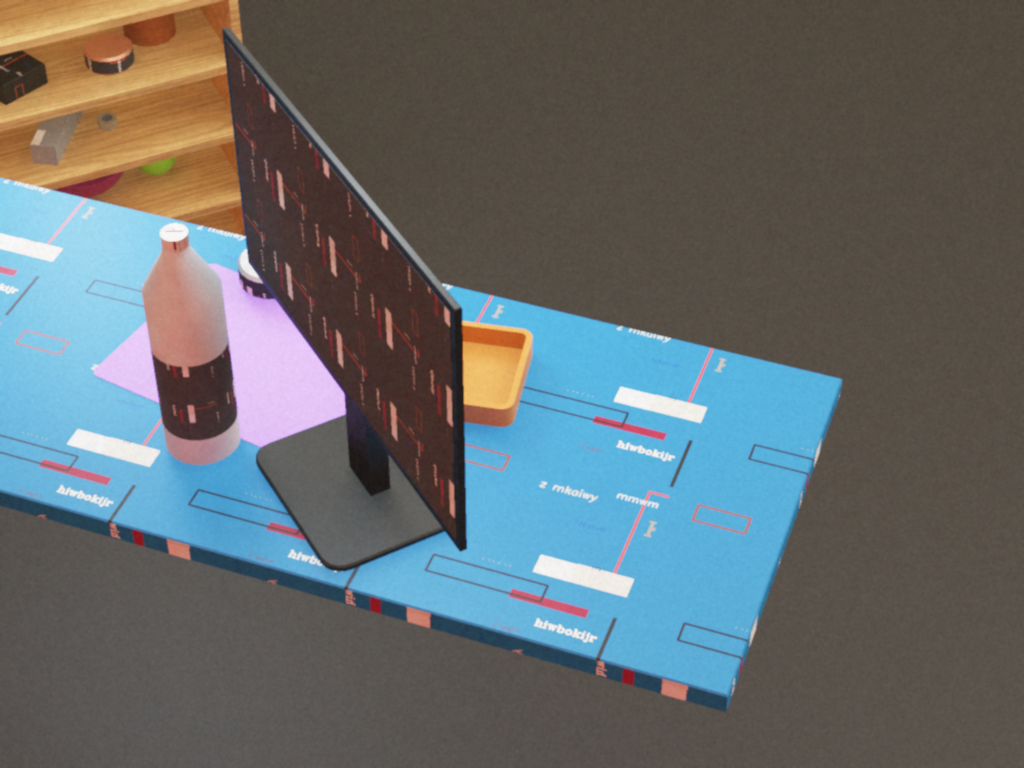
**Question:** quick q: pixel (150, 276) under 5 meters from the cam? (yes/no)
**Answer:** Yes.

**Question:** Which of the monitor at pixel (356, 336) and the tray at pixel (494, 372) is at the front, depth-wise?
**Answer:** The monitor.

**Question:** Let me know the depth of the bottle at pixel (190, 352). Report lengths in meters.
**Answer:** Around 2.26 meters.

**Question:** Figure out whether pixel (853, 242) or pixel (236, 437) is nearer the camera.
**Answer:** Pixel (236, 437).

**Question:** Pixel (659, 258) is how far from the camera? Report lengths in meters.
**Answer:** Around 3.88 meters.

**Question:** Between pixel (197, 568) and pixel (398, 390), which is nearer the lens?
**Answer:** Pixel (398, 390).

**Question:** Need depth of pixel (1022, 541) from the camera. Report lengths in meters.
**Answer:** Around 3.35 meters.

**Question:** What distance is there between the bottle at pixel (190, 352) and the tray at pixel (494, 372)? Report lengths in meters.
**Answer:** Around 0.41 meters.

